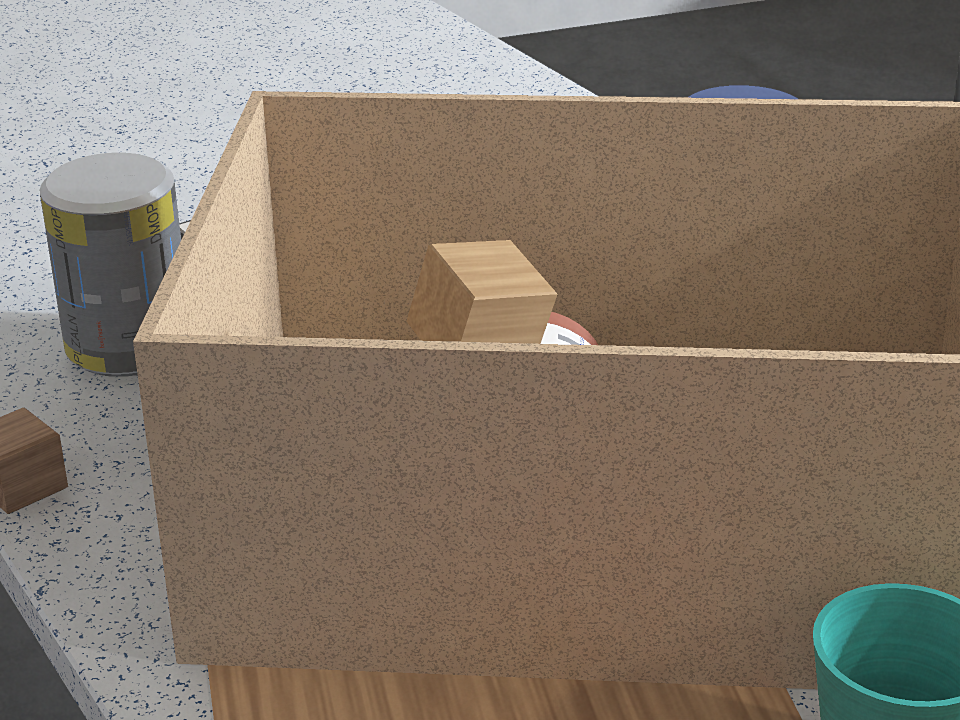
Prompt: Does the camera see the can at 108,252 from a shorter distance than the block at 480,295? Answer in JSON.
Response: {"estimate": false}

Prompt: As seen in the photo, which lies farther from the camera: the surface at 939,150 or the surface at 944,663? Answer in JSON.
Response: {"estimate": "surface at 939,150"}

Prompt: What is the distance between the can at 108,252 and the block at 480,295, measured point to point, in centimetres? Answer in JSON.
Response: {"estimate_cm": 26.4}

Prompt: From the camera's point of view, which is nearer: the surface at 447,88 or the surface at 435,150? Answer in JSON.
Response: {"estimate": "surface at 435,150"}

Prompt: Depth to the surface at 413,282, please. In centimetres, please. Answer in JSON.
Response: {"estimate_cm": 100.4}

